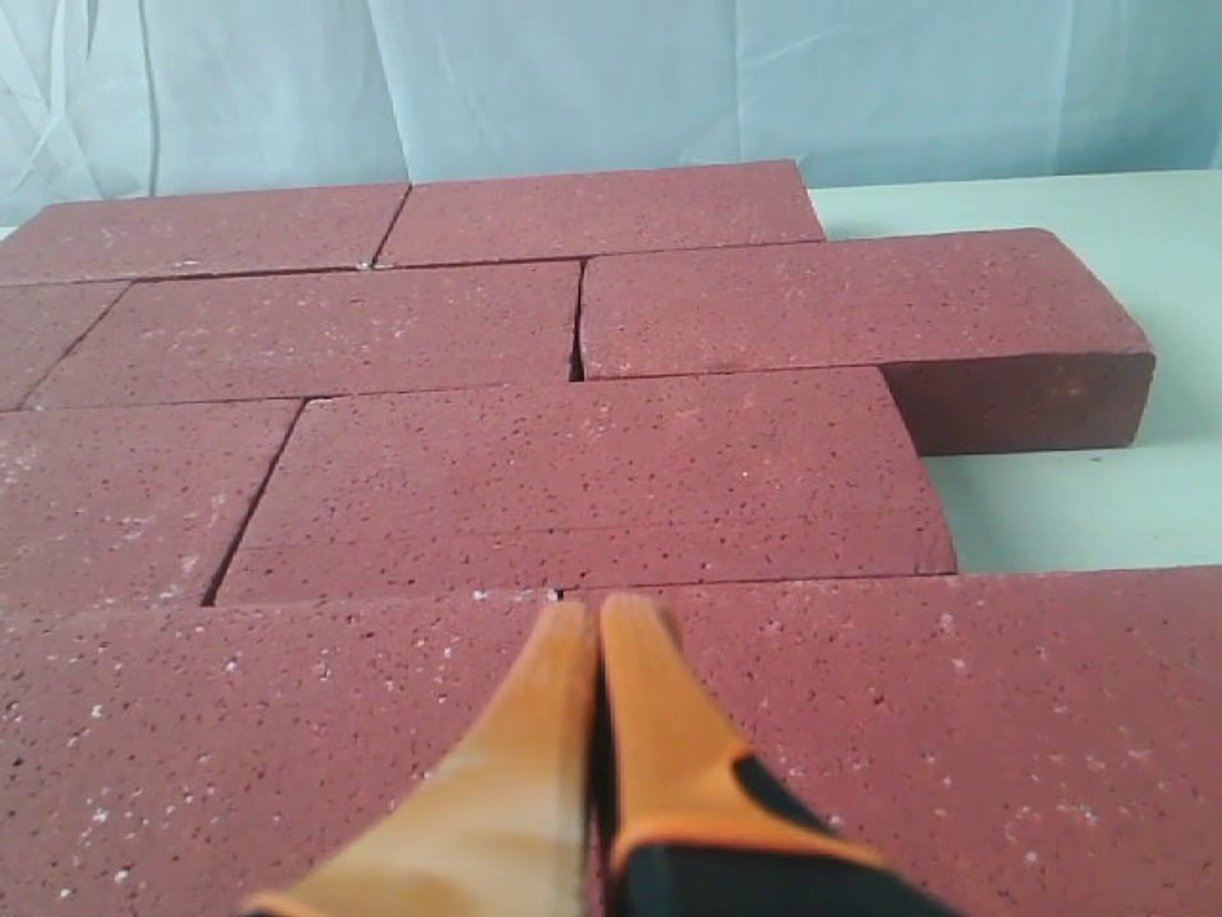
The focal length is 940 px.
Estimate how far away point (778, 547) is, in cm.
30.3
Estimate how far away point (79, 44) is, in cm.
66.7
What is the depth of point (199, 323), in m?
0.458
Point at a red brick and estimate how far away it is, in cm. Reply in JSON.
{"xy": [766, 476], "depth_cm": 33.1}
